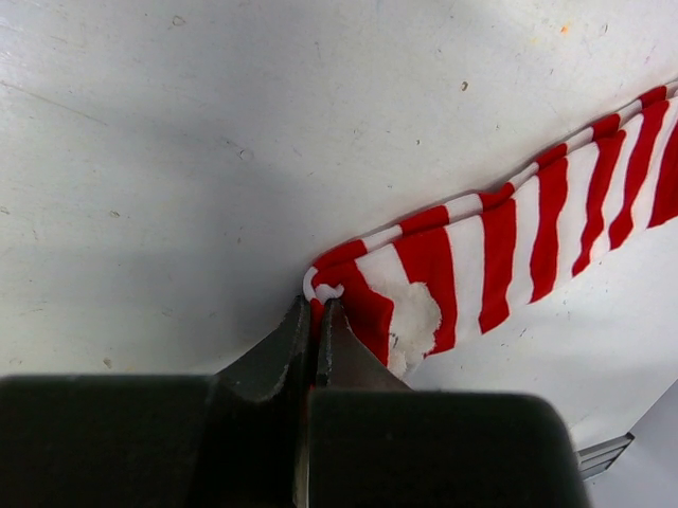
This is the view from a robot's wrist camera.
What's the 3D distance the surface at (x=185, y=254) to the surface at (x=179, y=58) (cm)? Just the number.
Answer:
5.3
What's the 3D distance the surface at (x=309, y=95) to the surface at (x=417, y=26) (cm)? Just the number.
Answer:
3.7
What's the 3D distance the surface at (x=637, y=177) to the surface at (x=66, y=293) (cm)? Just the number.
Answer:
23.7
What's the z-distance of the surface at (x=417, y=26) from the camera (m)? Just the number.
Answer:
0.116
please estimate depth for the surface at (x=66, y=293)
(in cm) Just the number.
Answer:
11.1
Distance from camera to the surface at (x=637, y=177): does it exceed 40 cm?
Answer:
No
